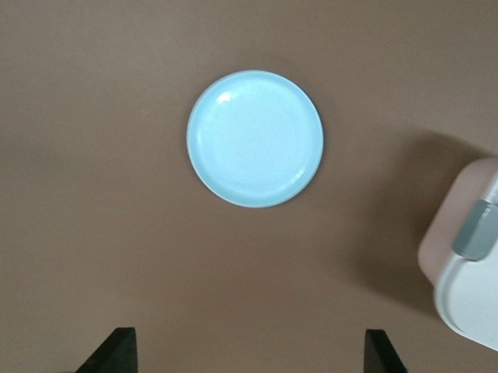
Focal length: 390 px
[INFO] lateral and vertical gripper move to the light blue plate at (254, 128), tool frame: left: 18 mm, then up: 136 mm
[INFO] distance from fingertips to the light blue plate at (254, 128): 415 mm
